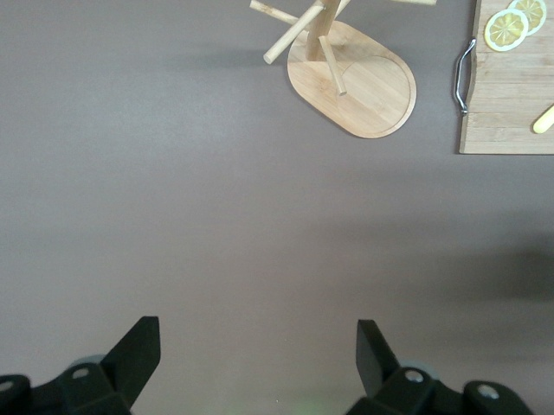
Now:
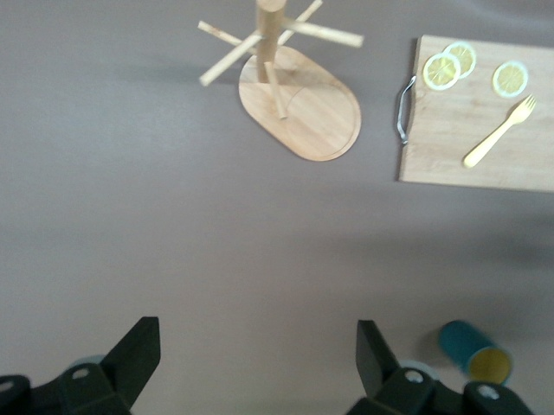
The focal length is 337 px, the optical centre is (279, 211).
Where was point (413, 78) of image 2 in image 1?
[473, 41]
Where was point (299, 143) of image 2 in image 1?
[352, 120]
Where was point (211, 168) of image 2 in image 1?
[263, 152]
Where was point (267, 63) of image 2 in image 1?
[322, 37]
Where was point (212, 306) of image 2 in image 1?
[270, 290]
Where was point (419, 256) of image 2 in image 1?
[483, 232]
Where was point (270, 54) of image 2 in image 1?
[327, 26]
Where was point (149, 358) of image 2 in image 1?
on the gripper
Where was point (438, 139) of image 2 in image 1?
[502, 105]
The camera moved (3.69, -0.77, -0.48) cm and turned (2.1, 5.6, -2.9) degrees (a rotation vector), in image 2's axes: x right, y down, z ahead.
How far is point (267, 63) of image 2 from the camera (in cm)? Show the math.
Same point in image 1: (322, 37)
Lens distortion: small
Corrected for the turn = (322, 37) rotated by (-2.1, -5.6, 2.9) degrees = (297, 55)
Shift in x = 297 − 267 = 30 px
Pixels from centre = 297 − 279 = 18 px
Depth = (focal length × move right − pixels from centre × move ahead) ÷ shift = (337 × 3.69 − 18 × (-0.48)) ÷ 30 = (1243.53 − (-8.64)) ÷ 30 = 1252.17 ÷ 30 = 41.7 cm
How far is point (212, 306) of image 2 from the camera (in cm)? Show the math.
Same point in image 1: (270, 290)
Lens distortion: small
Corrected for the turn = (270, 290) rotated by (-2.1, -5.6, 2.9) degrees = (232, 302)
Shift in x = 232 − 212 = 20 px
Pixels from centre = 232 − 279 = -47 px
Depth = (focal length × move right − pixels from centre × move ahead) ÷ shift = (337 × 3.69 − (-47) × (-0.48)) ÷ 20 = (1243.53 − 22.56) ÷ 20 = 1220.97 ÷ 20 = 61.0 cm
